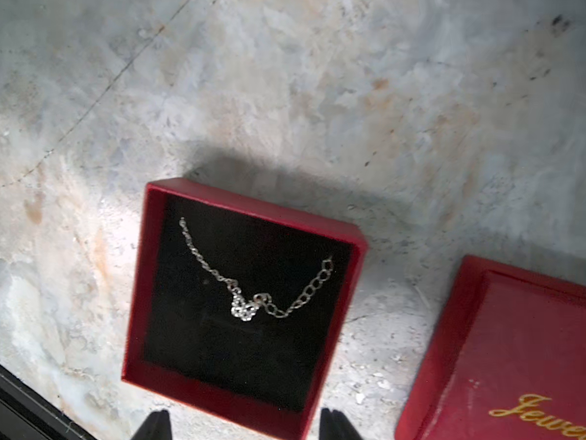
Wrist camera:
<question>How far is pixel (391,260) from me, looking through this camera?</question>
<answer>14.6 centimetres</answer>
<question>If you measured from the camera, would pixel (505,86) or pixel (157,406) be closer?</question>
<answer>pixel (505,86)</answer>
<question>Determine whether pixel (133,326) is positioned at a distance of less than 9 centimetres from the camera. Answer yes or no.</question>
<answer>no</answer>
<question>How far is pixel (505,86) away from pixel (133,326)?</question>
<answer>17.2 centimetres</answer>
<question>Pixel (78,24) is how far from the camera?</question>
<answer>13.6 centimetres</answer>
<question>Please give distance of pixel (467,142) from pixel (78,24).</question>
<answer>16.6 centimetres</answer>
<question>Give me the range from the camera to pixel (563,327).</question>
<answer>12.6 centimetres</answer>
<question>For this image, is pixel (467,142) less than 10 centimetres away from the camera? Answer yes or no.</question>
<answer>no</answer>
